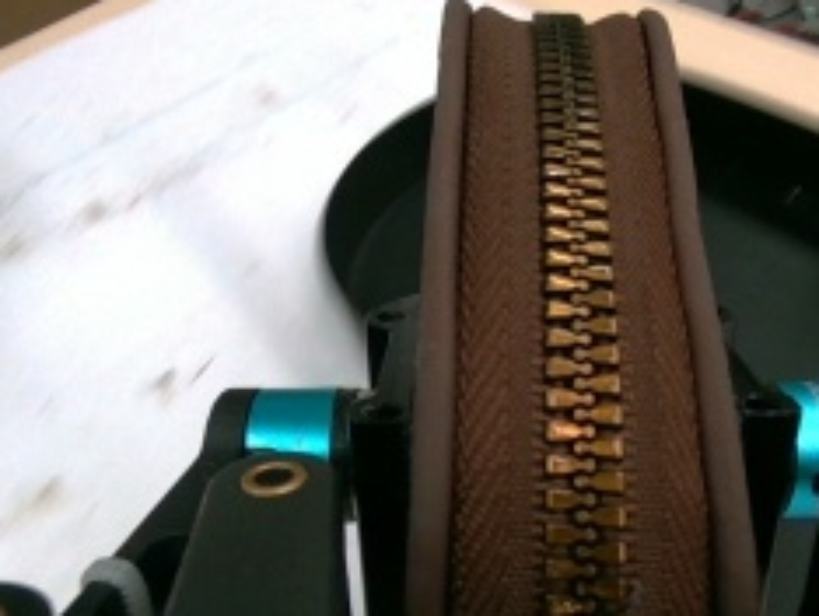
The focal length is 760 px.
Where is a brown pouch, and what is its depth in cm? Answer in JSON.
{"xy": [582, 582], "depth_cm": 7.2}
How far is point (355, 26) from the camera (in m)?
0.411
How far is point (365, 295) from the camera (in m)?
0.268
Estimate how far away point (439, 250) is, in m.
0.088
